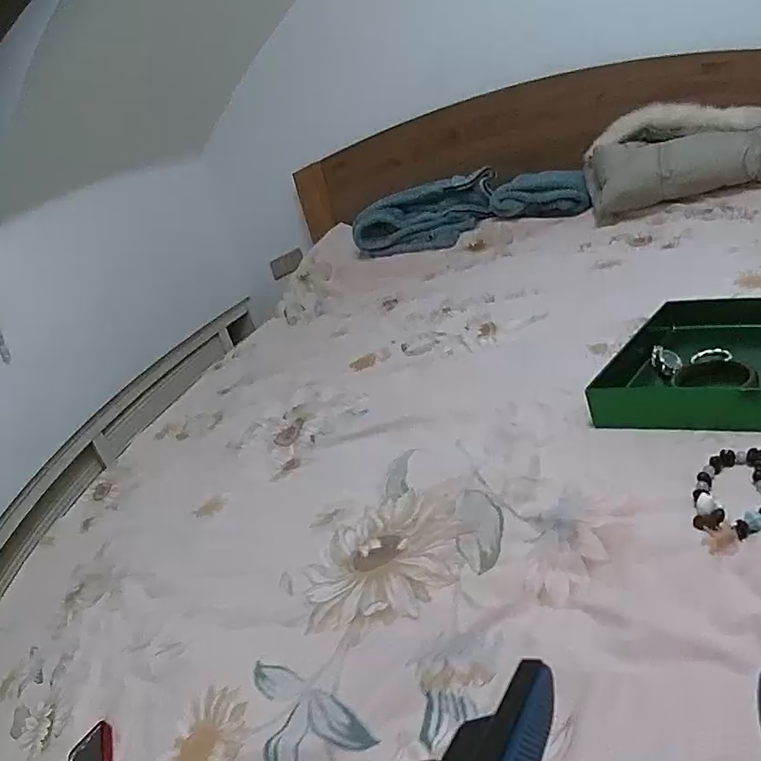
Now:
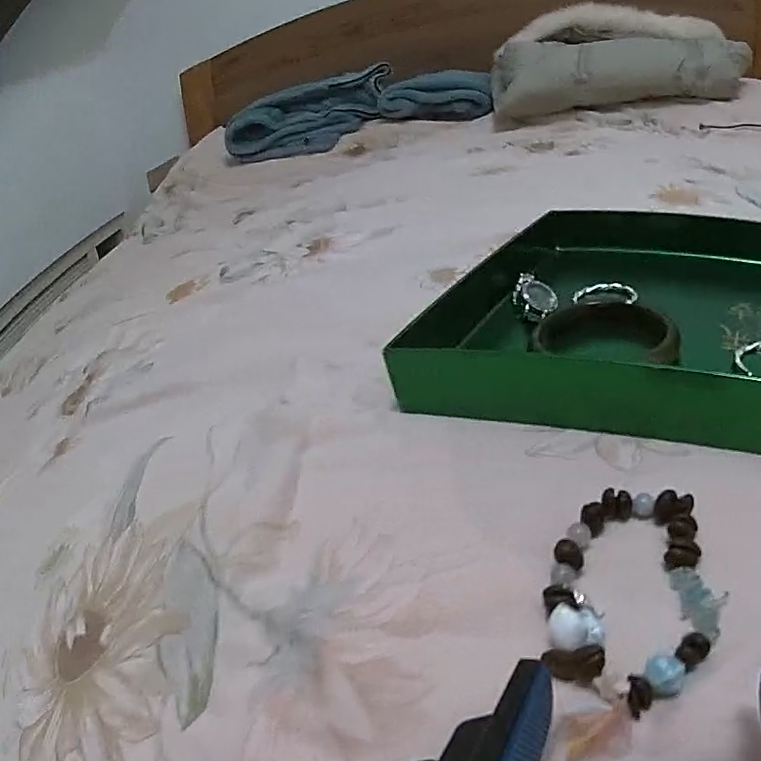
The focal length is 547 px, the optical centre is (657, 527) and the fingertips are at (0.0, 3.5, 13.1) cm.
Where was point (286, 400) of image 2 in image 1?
[514, 423]
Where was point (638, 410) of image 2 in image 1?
[735, 416]
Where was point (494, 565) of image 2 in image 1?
[665, 485]
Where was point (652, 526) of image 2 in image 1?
[746, 466]
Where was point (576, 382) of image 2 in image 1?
[698, 402]
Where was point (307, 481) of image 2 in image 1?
[545, 460]
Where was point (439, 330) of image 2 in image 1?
[612, 379]
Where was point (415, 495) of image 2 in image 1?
[616, 461]
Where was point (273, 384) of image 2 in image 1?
[498, 415]
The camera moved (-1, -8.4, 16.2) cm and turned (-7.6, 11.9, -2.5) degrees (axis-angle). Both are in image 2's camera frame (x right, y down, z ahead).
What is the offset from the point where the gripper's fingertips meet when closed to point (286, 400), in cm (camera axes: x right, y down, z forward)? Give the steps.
In image 1: (514, 423)
Lens distortion: too large to triangulate
Depth ≈ 23.2 cm
Right of the camera ≈ -19.4 cm
Down from the camera ≈ -6.6 cm
From the fingertips = (right, down, depth) − fingertips = (-19.4, -6.6, 23.2) − (0.0, 3.5, 13.1) = (-19.4, -10.1, 10.1) cm
Between the fingers? no
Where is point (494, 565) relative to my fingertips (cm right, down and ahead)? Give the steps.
In image 1: (665, 485)
Lens distortion: small
Without the rotation = (665, 485) rotated by (7.6, -11.9, 2.5) degrees = (553, 407)
Disparity in y = 407 − 565 = -158 px
Pixels from centre = 407 − 527 = -120 px
Depth = (focal length × move down − pixels from centre × move ahead) / disparity = (547 × (-8.4) − (-120) × 16.2) / (-158) = (-4594.8 − (-1944)) / (-158) = -2650.8 / (-158) = 16.8 cm
Right of the camera ≈ -5.2 cm
Down from the camera ≈ 1.2 cm
From the fingertips = (right, down, depth) − fingertips = (-5.2, 1.2, 16.8) − (0.0, 3.5, 13.1) = (-5.2, -2.3, 3.7) cm
Between the fingers? no
